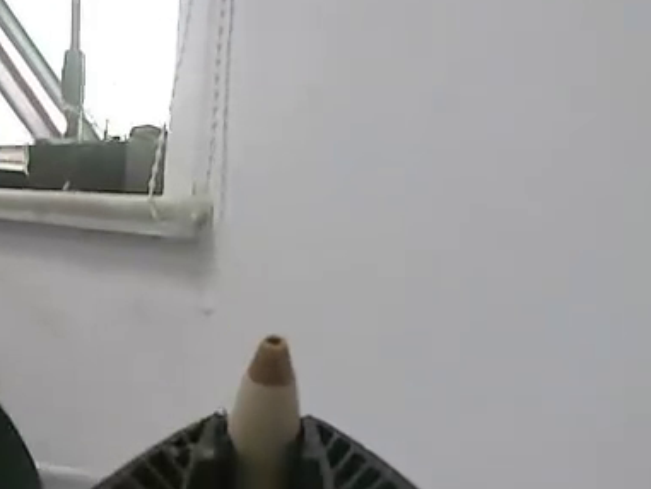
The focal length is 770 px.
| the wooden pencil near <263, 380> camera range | 119 mm |
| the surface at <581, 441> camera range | 435 mm |
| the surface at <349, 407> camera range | 540 mm |
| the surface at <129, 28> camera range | 870 mm |
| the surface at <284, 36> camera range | 581 mm |
